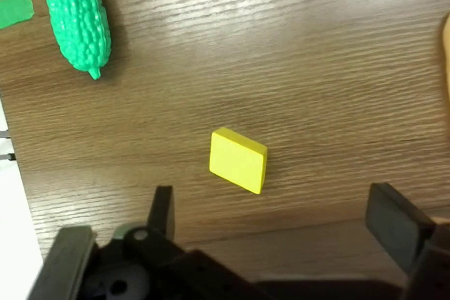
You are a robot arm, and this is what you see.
(1) Give the depth of the yellow cube relative to the camera. (in inches)
Solution: 11.0 inches, roughly.
(2) How broad is the yellow cube? (in inches)
Solution: It measures about 1.9 inches.
